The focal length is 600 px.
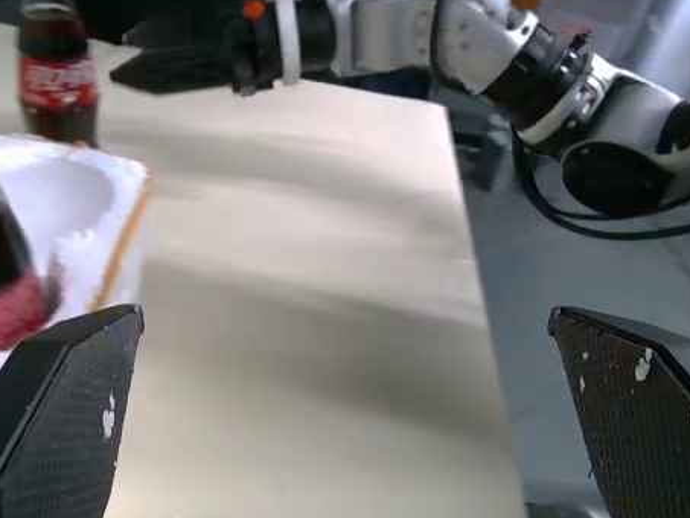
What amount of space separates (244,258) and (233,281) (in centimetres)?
2.7

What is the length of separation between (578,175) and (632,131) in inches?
1.61

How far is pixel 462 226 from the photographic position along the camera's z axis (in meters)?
0.530

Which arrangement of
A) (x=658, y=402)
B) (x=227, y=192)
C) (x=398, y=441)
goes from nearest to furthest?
(x=658, y=402), (x=398, y=441), (x=227, y=192)

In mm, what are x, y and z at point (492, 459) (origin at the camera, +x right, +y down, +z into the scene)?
(81, 111, 337)

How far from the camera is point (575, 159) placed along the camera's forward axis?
40.6cm

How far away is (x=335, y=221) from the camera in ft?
1.610

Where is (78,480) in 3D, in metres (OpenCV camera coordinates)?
(-0.032, 0.027, 0.069)

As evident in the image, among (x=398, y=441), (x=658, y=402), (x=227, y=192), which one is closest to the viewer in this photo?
(x=658, y=402)

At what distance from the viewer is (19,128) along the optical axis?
0.503 m

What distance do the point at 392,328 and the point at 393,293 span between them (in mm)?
37

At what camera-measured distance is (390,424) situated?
1.117 feet

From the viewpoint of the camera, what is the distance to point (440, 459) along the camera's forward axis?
1.078 ft

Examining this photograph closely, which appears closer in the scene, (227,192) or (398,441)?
(398,441)

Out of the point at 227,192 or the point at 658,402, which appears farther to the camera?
the point at 227,192

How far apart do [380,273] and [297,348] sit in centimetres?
10.4

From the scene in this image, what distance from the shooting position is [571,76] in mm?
393

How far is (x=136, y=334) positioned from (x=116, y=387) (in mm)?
13

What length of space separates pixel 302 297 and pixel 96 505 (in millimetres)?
333

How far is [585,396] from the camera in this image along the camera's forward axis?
9.6cm

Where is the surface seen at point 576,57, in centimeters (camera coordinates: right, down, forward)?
(14.5, -12.7, 39.6)

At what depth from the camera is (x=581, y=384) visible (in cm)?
9.8
